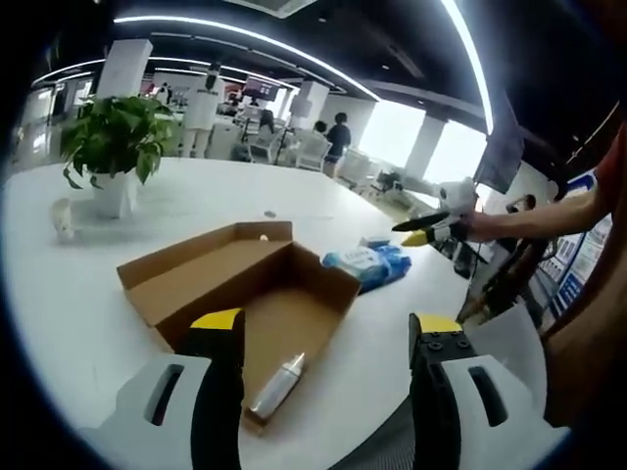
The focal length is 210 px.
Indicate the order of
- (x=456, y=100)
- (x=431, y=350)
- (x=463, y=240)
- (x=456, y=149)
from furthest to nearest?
(x=456, y=149) > (x=456, y=100) > (x=463, y=240) > (x=431, y=350)

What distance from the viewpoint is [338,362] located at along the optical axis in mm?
283

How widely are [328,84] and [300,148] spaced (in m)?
4.107

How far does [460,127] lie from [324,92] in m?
4.287

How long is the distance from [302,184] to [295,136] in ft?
9.177

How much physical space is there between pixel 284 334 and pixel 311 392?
0.349 feet

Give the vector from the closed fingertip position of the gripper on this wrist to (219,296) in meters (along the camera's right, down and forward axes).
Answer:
(-0.137, 0.044, 0.124)

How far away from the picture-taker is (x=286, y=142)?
3770mm

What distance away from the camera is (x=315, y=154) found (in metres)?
3.126

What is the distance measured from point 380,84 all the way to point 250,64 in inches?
153.13

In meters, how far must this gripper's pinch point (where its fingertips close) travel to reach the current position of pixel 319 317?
0.259

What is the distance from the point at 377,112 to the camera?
5.221 m

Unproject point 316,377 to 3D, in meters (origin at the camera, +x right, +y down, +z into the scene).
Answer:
(-0.008, 0.223, 0.249)

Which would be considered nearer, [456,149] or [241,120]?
[241,120]

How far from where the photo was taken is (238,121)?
10.413 ft

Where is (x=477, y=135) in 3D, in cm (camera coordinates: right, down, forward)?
(370.1, -217.3, 356.4)

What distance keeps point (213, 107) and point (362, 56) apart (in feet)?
11.799

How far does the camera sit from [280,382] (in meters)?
0.202

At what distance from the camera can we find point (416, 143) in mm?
4643

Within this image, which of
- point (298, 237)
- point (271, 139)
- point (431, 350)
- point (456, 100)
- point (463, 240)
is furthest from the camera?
point (456, 100)

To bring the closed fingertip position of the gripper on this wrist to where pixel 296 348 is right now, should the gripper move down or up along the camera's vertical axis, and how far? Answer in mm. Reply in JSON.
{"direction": "down", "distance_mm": 139}

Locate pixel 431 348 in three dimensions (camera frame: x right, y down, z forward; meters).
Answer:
(0.046, 0.051, 0.068)

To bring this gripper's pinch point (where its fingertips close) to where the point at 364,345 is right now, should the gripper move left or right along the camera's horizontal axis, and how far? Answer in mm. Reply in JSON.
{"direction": "right", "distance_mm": 80}

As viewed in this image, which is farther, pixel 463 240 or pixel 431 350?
pixel 463 240

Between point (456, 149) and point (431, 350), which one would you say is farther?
point (456, 149)

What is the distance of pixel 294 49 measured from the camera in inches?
134.22

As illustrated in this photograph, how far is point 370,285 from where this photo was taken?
1.553 ft
